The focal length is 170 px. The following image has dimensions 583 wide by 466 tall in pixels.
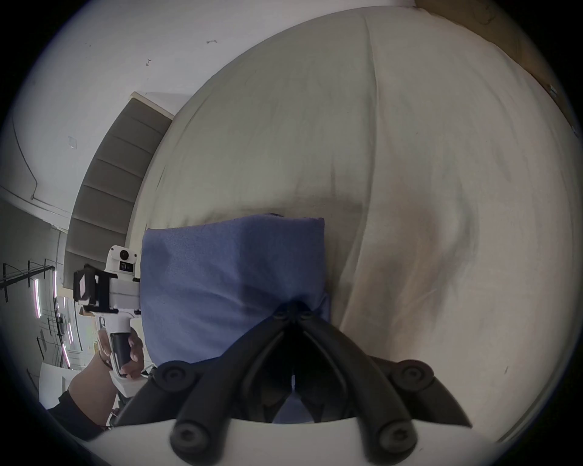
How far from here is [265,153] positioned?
152 millimetres

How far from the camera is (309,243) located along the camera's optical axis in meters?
0.095

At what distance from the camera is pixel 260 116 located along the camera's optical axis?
0.178 m

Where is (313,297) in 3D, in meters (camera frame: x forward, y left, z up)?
(0.093, -0.013, -0.036)

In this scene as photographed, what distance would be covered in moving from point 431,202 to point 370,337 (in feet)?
0.269

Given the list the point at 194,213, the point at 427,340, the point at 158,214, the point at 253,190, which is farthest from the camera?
the point at 158,214

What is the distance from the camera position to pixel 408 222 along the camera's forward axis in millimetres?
80

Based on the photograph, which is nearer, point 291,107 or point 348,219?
point 348,219

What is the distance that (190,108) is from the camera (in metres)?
0.489

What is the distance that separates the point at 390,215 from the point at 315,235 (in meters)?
0.044

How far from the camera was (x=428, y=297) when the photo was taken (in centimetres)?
6.7

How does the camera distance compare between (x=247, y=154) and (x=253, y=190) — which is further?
(x=247, y=154)

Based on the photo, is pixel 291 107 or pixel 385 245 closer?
pixel 385 245

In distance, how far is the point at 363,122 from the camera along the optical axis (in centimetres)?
10.7

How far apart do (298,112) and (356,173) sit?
0.326 ft

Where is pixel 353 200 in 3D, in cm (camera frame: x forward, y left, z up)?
(10.0, -3.8, 2.0)

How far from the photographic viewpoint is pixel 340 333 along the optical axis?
2.73 inches

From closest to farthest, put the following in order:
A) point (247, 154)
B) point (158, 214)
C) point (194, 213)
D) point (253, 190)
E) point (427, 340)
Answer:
point (427, 340) < point (253, 190) < point (247, 154) < point (194, 213) < point (158, 214)

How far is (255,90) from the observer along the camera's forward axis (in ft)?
0.708

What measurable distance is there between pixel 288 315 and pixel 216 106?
1.373 ft

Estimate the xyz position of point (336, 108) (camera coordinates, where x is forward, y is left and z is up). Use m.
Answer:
(0.123, -0.040, 0.110)

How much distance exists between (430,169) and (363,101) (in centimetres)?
8.5

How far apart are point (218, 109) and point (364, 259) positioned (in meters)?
0.375
